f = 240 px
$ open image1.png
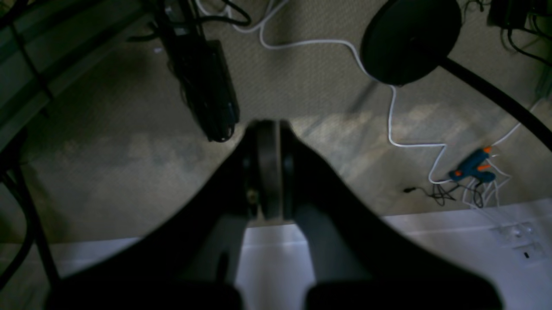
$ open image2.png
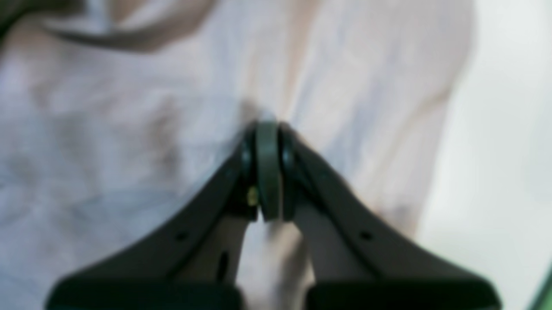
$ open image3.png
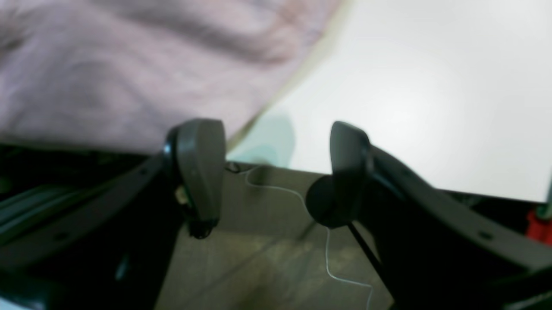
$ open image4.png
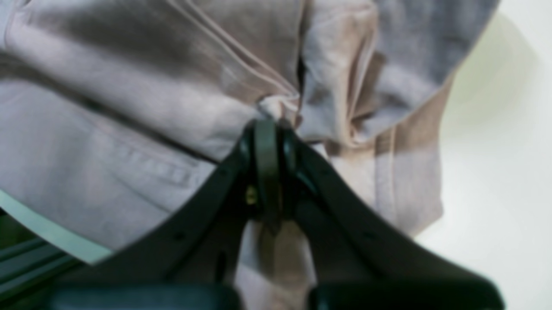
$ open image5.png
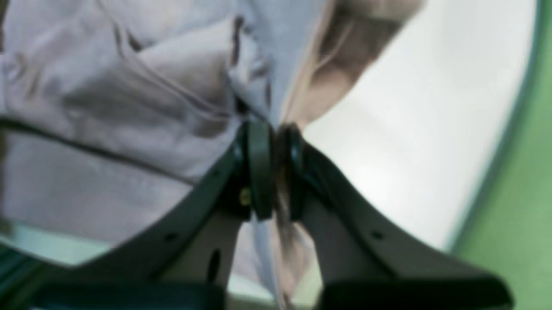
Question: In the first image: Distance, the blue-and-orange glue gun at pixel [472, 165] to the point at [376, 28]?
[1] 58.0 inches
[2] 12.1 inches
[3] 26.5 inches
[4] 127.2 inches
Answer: [3]

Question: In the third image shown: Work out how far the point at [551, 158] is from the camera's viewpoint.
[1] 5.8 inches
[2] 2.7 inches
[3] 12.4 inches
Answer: [1]

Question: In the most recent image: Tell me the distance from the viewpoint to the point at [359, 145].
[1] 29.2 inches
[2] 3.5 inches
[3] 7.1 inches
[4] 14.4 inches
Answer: [3]

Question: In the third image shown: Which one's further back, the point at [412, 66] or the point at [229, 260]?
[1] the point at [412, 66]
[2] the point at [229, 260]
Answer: [2]

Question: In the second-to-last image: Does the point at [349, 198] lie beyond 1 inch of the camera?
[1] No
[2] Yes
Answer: [2]

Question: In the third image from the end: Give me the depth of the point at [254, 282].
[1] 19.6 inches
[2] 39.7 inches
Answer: [2]

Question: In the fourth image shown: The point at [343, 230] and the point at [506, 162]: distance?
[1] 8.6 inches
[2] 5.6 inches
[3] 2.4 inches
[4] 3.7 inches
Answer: [4]

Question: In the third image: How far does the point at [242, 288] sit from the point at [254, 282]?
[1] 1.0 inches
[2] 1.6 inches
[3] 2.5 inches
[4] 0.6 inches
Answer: [3]

